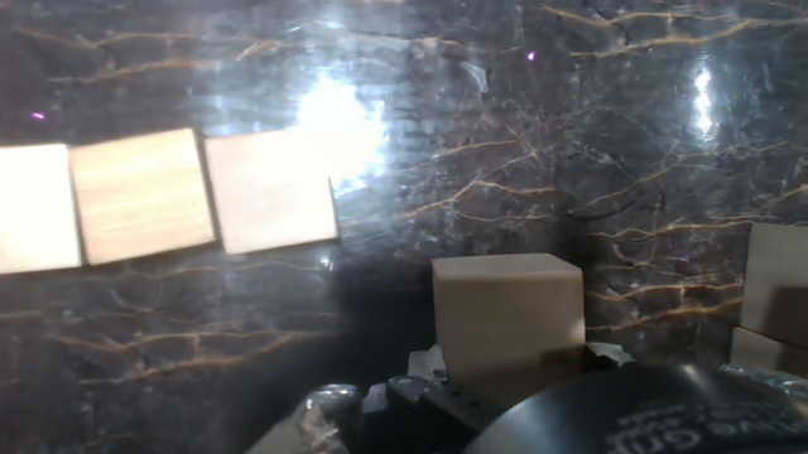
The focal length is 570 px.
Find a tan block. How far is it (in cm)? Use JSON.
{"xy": [273, 199], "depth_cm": 23.9}
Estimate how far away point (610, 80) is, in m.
0.305
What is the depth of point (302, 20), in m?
0.285
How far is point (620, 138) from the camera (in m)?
0.307
